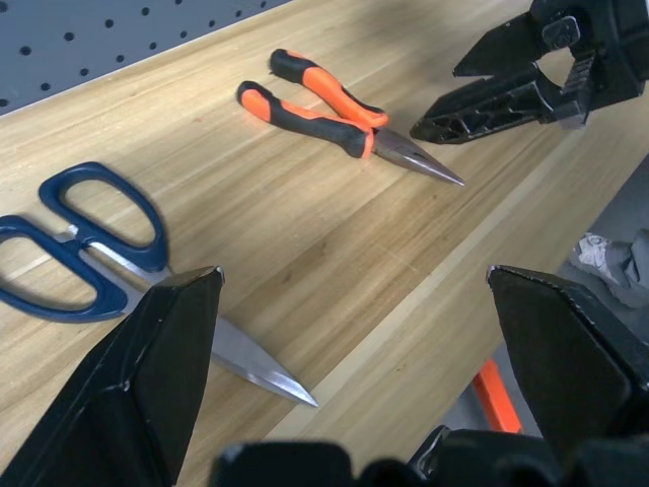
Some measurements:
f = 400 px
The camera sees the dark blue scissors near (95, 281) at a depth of 19.0 cm.
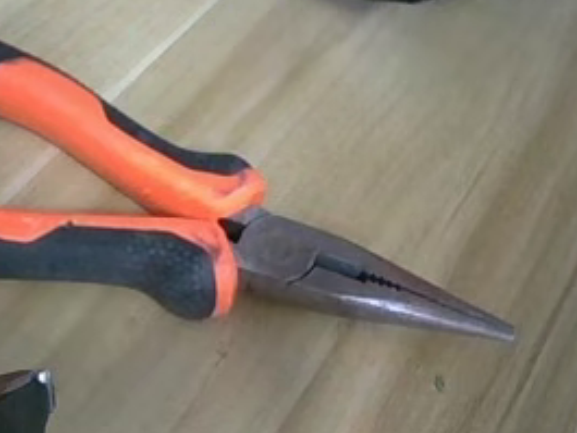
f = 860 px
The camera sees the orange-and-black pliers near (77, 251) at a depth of 17.4 cm.
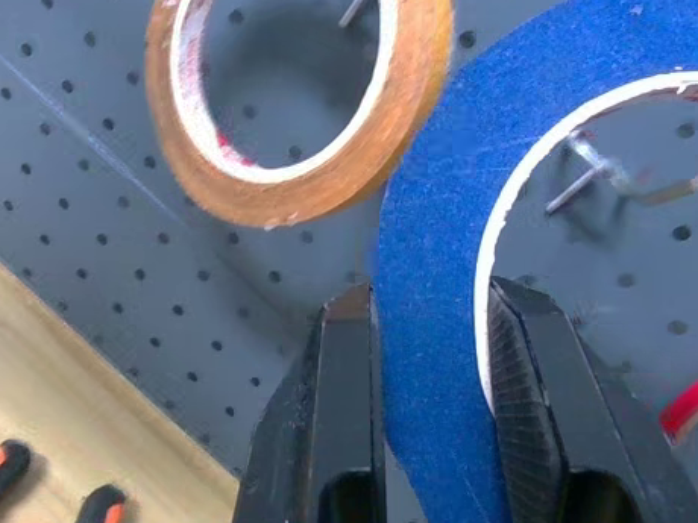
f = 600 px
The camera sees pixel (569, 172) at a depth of 19.9 cm.
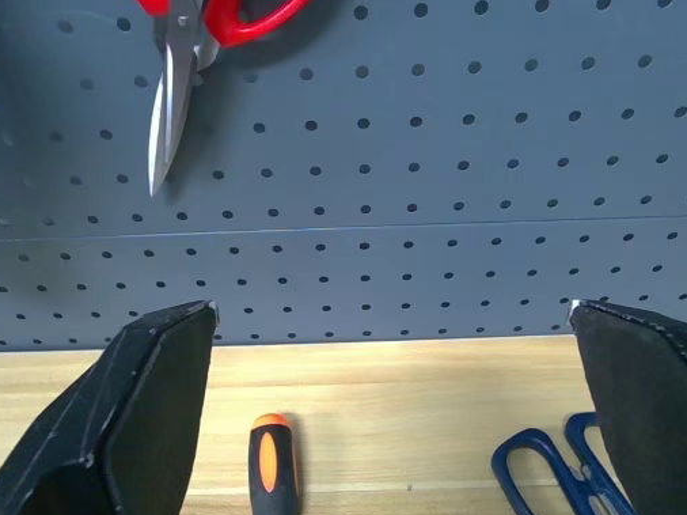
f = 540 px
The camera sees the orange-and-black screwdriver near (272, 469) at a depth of 25.9 cm.
